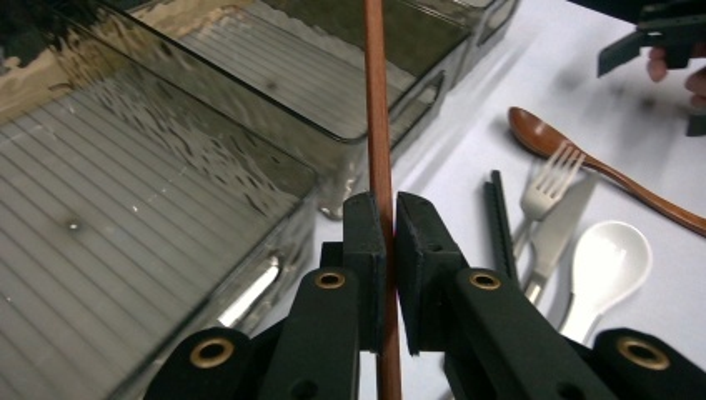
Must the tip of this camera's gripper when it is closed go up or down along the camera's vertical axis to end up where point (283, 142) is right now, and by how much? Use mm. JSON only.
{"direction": "up", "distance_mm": 41}

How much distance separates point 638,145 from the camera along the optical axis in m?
0.324

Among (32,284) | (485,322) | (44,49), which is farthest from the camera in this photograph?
(44,49)

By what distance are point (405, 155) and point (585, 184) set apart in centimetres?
14.1

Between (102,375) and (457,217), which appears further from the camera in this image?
(457,217)

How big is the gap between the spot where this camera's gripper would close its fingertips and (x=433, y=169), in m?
0.176

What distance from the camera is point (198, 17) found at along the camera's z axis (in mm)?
350

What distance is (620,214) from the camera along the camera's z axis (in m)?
0.273

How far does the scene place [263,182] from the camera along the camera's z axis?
8.02 inches

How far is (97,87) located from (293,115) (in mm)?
172

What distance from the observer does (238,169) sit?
21.1cm

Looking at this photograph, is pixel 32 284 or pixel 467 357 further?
pixel 32 284

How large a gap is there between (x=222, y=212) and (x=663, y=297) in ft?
0.968

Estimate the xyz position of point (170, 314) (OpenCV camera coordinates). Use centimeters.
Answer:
(-9.8, 6.2, 19.4)

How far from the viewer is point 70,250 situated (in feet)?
0.682

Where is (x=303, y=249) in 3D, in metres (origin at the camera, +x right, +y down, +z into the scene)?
(-0.027, 0.027, 0.195)

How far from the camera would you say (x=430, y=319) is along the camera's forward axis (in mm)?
80

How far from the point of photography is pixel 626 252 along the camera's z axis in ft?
0.766

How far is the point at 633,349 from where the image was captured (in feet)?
0.187

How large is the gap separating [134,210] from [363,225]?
0.198 meters

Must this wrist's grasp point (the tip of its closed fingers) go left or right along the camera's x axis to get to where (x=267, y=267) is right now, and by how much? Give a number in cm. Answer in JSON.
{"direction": "left", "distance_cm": 4.8}

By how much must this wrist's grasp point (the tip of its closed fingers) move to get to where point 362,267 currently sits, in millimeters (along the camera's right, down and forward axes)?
(-8, 7, -36)

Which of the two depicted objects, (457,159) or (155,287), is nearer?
(155,287)

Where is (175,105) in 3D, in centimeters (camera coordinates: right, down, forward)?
(-10.1, -5.3, 20.4)

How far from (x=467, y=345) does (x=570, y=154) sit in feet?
0.879

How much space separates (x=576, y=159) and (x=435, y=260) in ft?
0.865

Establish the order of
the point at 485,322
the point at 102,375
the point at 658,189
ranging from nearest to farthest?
the point at 485,322 < the point at 102,375 < the point at 658,189
